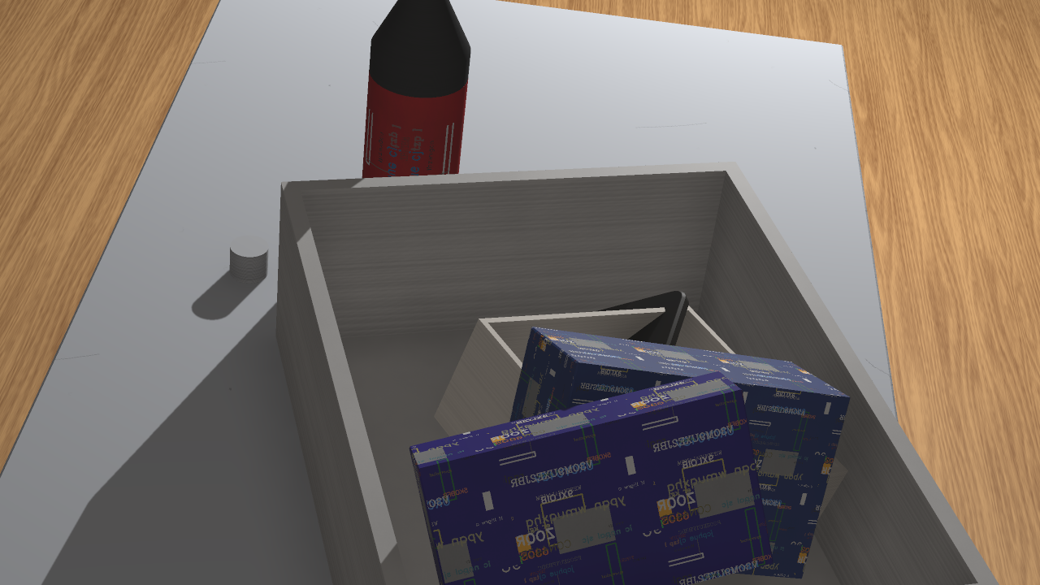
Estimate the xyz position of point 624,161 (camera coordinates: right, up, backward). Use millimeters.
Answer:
(81, 102, -1426)

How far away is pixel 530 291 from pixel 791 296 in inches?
7.58

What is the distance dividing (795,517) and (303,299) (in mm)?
309

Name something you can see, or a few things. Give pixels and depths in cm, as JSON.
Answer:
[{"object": "box", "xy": [600, 492], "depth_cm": 88.0}]

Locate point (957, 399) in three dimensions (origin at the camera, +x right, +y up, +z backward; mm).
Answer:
(544, -133, -2281)

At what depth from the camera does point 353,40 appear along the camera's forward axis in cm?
153.8

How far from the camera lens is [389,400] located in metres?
1.16

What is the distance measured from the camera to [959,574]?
3.032ft

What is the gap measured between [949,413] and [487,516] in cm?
148.6

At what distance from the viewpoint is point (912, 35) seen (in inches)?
121.45

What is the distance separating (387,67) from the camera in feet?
4.00

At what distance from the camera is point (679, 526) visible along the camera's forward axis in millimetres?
890

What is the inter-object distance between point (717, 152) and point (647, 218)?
0.26 meters

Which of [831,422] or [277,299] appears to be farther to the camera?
[277,299]

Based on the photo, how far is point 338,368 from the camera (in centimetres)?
99.0

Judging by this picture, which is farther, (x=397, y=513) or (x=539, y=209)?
(x=539, y=209)

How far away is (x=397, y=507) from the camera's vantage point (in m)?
1.08

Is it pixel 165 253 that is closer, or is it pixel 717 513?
pixel 717 513
